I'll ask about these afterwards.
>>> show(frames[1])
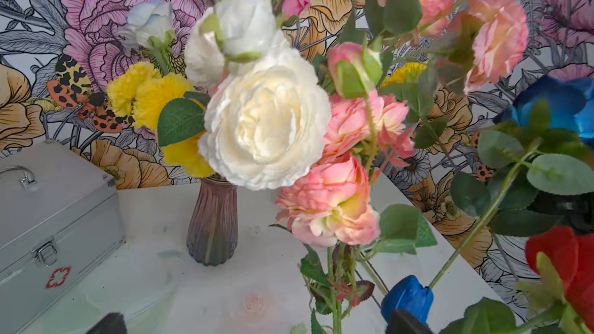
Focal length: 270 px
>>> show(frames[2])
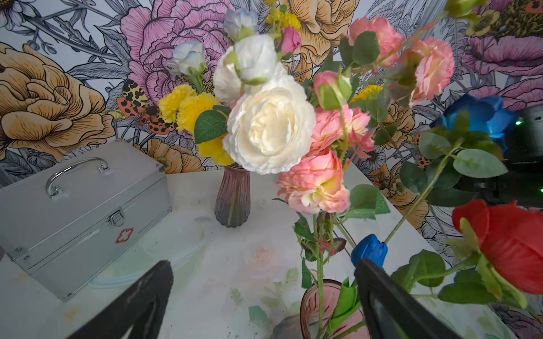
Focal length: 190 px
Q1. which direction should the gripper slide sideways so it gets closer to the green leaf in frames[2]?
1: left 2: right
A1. 2

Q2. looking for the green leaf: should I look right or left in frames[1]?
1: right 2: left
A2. 1

